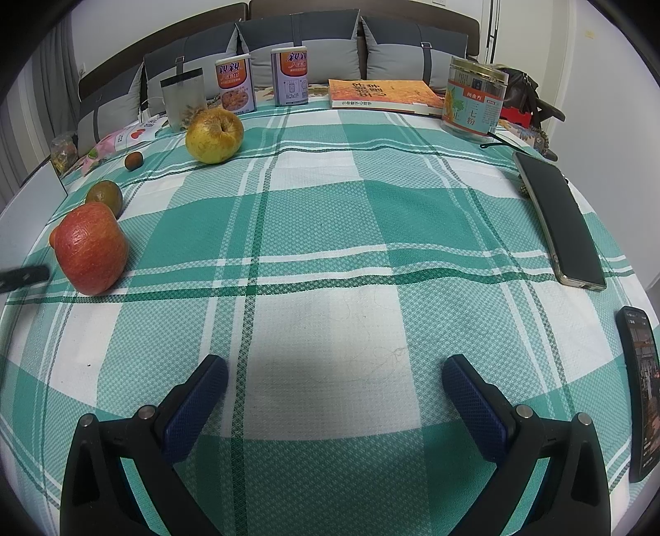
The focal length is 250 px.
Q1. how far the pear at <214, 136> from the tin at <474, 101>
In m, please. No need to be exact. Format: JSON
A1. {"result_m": 0.33}

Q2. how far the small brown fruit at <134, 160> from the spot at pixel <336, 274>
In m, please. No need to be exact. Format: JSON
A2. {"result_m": 0.36}

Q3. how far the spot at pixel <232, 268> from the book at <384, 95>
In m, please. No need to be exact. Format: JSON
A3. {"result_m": 0.40}

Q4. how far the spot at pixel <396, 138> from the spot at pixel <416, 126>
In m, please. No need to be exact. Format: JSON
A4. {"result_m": 0.08}

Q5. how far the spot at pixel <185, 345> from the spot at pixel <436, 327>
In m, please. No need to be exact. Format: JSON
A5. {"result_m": 0.13}

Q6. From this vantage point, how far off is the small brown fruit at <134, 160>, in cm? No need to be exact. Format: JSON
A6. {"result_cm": 26}

